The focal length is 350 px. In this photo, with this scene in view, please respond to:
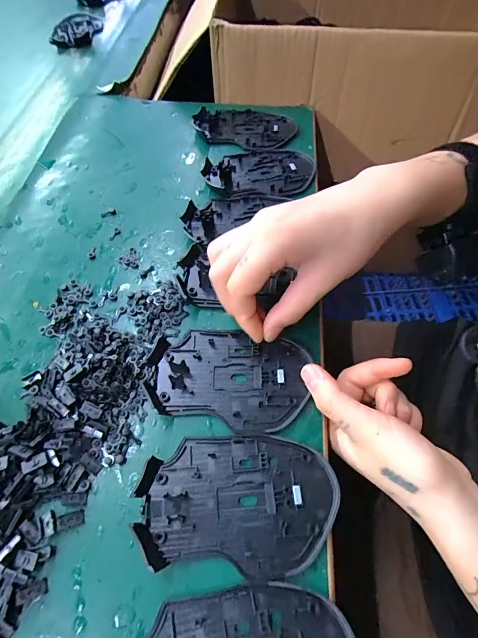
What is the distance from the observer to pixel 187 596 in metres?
0.183

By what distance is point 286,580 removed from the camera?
18.5 centimetres

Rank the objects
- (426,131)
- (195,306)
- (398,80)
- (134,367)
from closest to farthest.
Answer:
(134,367), (195,306), (398,80), (426,131)

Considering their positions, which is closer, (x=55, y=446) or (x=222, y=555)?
(x=222, y=555)

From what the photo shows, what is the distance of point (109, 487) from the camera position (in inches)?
8.35

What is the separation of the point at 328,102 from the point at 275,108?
6.6 cm

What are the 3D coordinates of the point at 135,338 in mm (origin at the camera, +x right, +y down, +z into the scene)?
(-78, 15, 263)

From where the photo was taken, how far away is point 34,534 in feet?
0.644

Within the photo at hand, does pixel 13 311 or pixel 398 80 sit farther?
pixel 398 80

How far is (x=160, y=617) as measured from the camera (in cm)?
17.9

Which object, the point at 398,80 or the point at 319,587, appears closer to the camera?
the point at 319,587

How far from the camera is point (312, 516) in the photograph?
0.201 meters

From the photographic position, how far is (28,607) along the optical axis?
18.2cm

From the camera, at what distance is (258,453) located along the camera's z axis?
21.9 centimetres

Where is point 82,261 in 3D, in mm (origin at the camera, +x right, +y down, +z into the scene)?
(-137, -50, 305)

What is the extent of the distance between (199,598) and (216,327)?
0.546ft

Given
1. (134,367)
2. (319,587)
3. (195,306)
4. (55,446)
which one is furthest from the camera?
(195,306)

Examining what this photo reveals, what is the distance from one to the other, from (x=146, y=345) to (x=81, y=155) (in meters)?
0.255

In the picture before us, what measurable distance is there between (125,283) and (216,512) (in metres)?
0.188

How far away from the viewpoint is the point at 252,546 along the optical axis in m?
0.195

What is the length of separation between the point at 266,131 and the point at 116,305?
0.272 metres

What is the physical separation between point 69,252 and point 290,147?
0.844ft

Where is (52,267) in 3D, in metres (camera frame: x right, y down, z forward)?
(-0.161, -0.044, 0.300)
